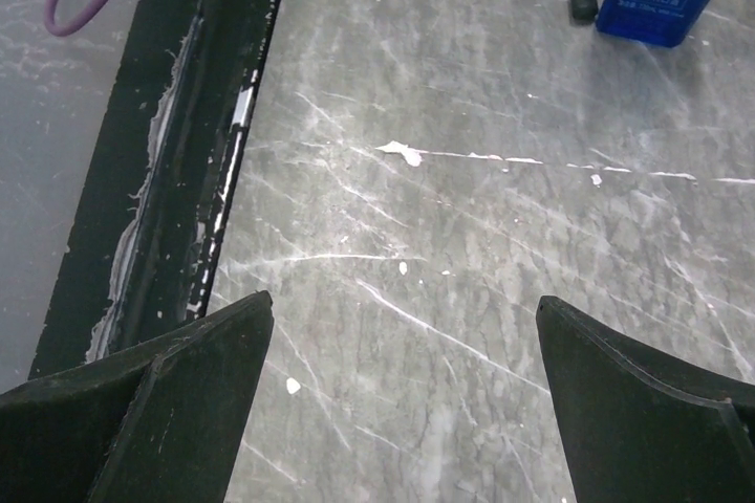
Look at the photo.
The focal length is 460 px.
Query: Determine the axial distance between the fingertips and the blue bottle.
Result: Estimated 9.4 inches.
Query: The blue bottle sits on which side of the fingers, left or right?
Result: Right, I think.
